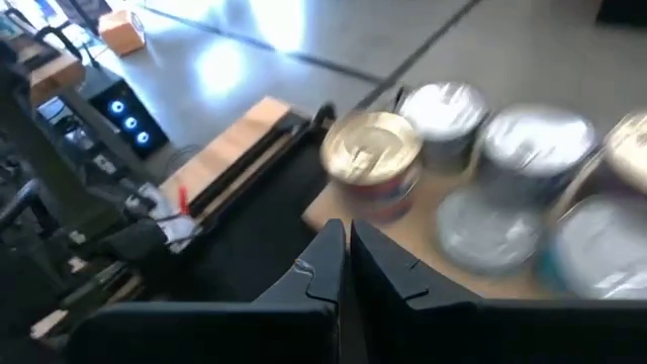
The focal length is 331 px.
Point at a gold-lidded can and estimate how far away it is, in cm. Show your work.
Position in the image: (373, 154)
Edges: (347, 118), (405, 197)
Span in pixels = sqrt((405 - 347)^2 + (197 - 118)^2) = 98 px
True span: about 9.7 cm
Depth = focal length * true span / span in pixels = 331 * 9.7 / 98 = 32.8 cm
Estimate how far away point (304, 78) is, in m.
2.270
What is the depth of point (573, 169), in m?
0.275
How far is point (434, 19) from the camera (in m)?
2.436
